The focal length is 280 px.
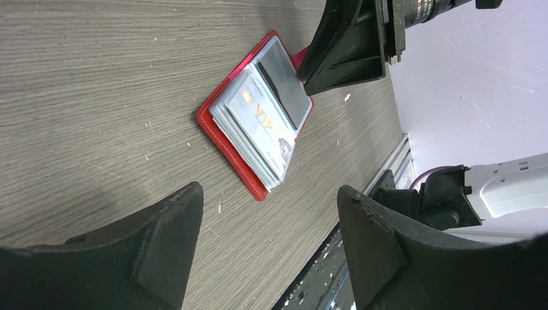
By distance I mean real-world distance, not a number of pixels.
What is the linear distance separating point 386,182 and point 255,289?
14.53 inches

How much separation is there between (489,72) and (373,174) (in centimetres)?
35.0

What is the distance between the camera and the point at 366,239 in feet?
0.34

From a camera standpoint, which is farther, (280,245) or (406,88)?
(406,88)

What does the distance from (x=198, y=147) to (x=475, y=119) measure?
66.1cm

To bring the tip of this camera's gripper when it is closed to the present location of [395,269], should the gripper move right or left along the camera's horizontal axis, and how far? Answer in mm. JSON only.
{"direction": "right", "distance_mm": 37}

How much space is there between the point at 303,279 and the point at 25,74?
292 millimetres

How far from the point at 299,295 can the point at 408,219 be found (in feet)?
0.80

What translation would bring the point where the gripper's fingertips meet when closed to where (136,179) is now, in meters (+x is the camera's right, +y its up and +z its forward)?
(-0.085, 0.003, 0.028)

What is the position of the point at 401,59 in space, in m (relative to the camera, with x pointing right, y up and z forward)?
(0.300, 0.229, 0.651)

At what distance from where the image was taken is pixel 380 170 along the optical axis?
53.8 cm

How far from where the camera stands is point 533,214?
0.63 metres

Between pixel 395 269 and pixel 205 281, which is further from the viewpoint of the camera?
pixel 205 281

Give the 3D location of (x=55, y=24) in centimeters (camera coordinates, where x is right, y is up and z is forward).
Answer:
(-12.0, 7.3, 15.2)

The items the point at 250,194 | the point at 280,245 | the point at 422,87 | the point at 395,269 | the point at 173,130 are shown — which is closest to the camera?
the point at 395,269

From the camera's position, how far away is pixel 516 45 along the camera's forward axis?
0.54 m

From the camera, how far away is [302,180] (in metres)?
0.33

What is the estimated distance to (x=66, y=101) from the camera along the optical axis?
0.15 m

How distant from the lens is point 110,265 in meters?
0.07

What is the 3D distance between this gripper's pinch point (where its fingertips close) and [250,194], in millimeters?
110

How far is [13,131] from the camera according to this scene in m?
0.13

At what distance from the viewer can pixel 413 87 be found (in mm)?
663

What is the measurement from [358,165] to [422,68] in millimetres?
348

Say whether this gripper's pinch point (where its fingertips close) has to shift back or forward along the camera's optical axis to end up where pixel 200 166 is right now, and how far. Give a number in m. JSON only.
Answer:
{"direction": "forward", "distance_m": 0.067}

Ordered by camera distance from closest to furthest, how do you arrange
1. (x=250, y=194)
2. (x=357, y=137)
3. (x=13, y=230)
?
1. (x=13, y=230)
2. (x=250, y=194)
3. (x=357, y=137)

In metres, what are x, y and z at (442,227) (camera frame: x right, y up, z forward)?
(0.241, -0.101, 0.396)
